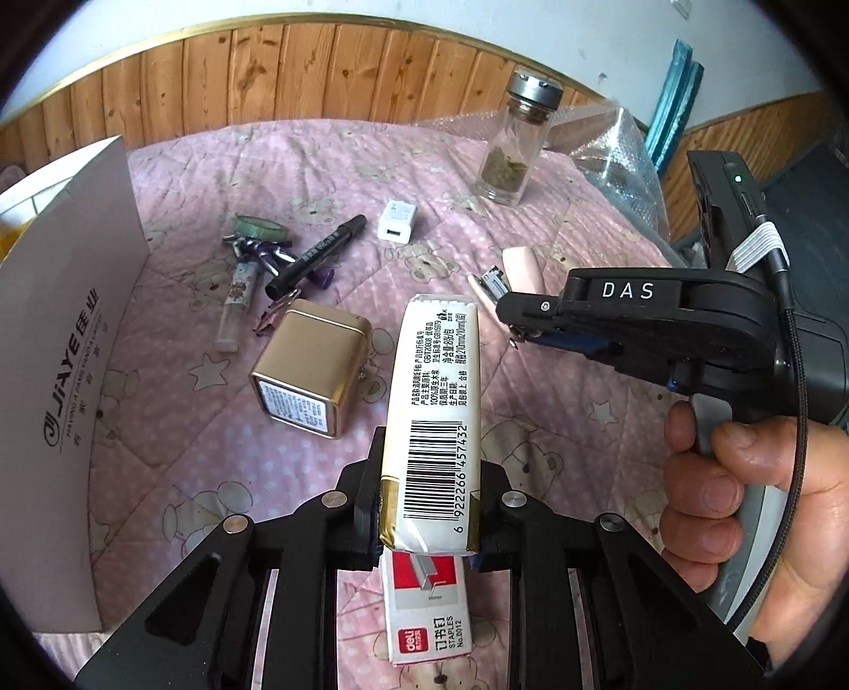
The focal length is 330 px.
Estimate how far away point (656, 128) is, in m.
0.563
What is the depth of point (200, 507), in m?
0.125
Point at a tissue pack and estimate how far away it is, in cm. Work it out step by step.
Position in the image: (435, 404)
Endpoints: (386, 424), (480, 428)
Size in the image = √((480 - 386)² + (428 - 424)²) = 94 px
Physical size ≈ 2.3 cm
Depth = focal length × physical size / size in the image = 330 × 2.3 / 94 = 8.1 cm
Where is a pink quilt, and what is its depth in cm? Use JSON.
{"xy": [175, 414], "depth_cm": 14.8}
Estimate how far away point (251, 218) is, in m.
0.239
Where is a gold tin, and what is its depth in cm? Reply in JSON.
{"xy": [311, 367], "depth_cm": 14.2}
